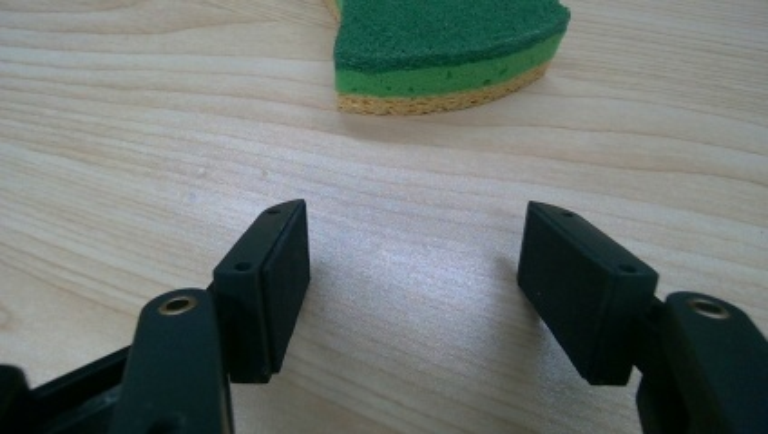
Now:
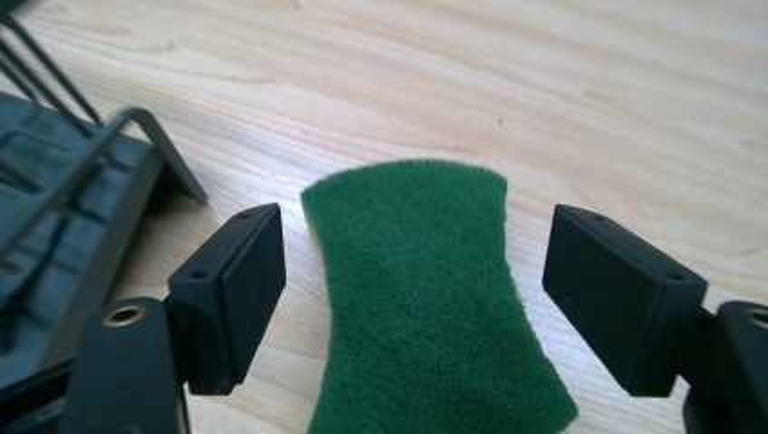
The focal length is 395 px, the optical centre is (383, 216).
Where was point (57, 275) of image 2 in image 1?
out of view
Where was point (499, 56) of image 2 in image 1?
out of view
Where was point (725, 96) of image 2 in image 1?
out of view
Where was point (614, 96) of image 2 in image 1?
out of view
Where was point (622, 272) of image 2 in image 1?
on the gripper
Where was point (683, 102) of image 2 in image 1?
out of view
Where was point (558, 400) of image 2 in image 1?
[555, 8]
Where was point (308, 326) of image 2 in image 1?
[317, 45]
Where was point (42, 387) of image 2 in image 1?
on the gripper
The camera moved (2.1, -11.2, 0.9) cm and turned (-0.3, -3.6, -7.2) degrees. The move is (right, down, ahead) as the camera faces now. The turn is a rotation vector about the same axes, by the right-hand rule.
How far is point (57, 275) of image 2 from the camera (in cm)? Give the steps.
Same point in image 1: out of view, so can't triangulate
Depth by eye ≈ 12.6 cm
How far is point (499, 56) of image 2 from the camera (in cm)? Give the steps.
Same point in image 1: out of view, so can't triangulate
Depth by eye ≈ 22.1 cm
